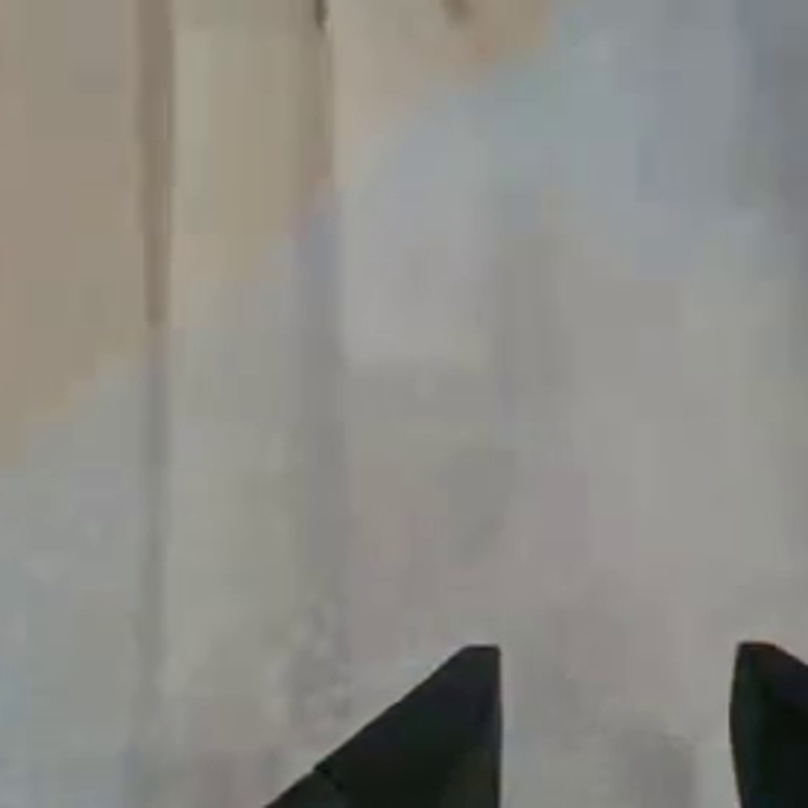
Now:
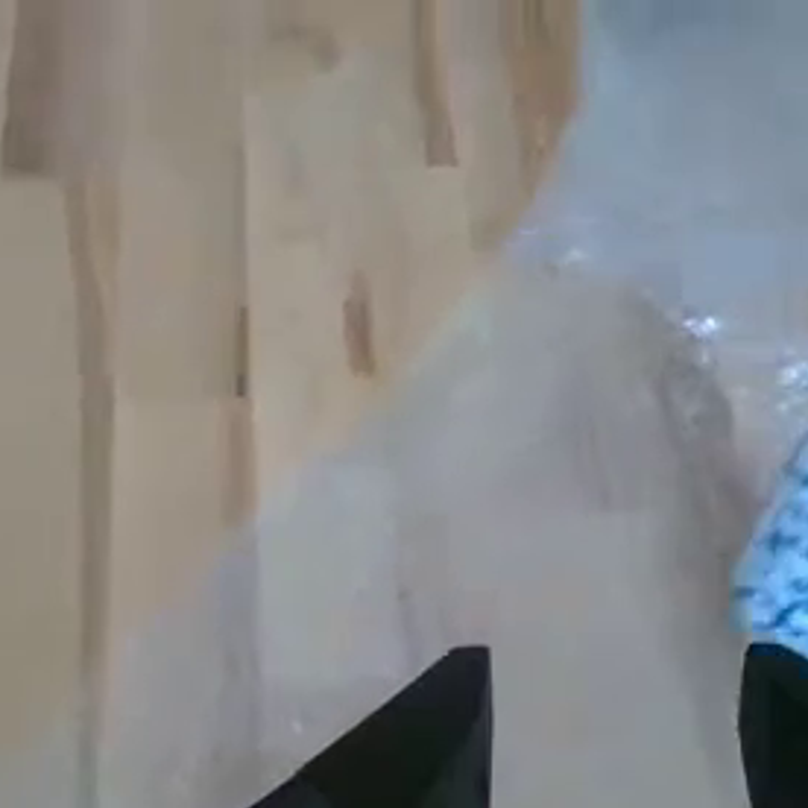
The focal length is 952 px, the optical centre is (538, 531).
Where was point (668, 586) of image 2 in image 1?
[771, 305]
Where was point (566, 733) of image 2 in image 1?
[656, 441]
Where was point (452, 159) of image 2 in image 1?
out of view
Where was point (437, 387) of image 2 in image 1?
[538, 54]
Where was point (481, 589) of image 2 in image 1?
[577, 282]
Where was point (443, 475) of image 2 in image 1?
[541, 153]
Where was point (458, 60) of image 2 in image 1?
out of view
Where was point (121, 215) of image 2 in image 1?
out of view
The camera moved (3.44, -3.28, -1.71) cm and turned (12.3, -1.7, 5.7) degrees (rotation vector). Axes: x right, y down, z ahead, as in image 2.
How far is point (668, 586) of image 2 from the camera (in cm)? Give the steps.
In image 1: (771, 305)
Lens distortion: small
With the camera's turn undone = (771, 305) rotated by (-12.3, 1.7, -5.7) degrees = (781, 490)
Shift in x = 781 - 668 = 113 px
Pixels from centre = 781 - 538 = 243 px
Depth = (focal length * move right - pixels from centre * move ahead) / shift = (952 * 3.44 - 243 * (-1.71)) / 113 = (3274.88 - (-415.53)) / 113 = 3690.41 / 113 = 32.7 cm
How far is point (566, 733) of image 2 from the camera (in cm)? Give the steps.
In image 1: (656, 441)
Lens distortion: small
With the camera's turn undone = (656, 441) rotated by (-12.3, 1.7, -5.7) degrees = (686, 633)
Shift in x = 686 - 566 = 120 px
Pixels from centre = 686 - 538 = 148 px
Depth = (focal length * move right - pixels from centre * move ahead) / shift = (952 * 3.44 - 148 * (-1.71)) / 120 = (3274.88 - (-253.08)) / 120 = 3527.96 / 120 = 29.4 cm
